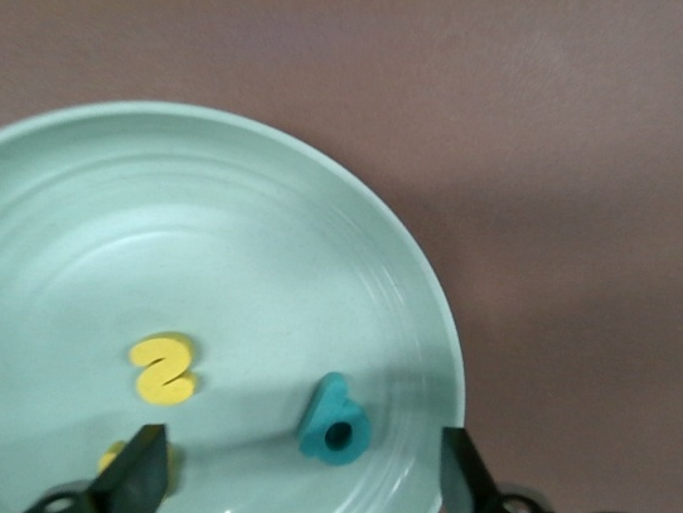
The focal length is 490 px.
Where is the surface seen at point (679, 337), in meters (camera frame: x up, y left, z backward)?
(-0.033, -0.139, -0.198)

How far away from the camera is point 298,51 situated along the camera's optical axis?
0.167m

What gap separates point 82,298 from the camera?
167mm

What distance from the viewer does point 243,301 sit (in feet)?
0.567

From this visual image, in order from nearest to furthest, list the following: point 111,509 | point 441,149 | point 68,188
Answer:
1. point 111,509
2. point 68,188
3. point 441,149

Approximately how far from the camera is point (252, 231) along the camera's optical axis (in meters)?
0.168

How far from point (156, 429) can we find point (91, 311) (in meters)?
0.051

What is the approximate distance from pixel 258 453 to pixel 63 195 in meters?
0.114

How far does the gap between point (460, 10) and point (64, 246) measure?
15.8 centimetres

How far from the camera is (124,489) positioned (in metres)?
0.119

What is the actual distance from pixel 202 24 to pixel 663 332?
211mm

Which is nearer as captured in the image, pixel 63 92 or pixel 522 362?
pixel 63 92

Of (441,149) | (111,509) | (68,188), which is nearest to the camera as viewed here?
(111,509)

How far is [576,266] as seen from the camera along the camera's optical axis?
18.9 centimetres

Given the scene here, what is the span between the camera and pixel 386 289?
16.8 centimetres

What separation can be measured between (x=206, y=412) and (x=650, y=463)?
187mm

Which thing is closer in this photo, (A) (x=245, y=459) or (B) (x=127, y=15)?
(B) (x=127, y=15)

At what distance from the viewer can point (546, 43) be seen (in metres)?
0.175

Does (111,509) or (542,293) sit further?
(542,293)

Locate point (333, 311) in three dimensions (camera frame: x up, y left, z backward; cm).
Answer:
(-2.0, 0.3, -17.5)

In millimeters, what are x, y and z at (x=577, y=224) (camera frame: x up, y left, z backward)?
(12, -91, -186)

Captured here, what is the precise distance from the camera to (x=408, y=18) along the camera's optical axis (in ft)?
0.554

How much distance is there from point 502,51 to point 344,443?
0.154m
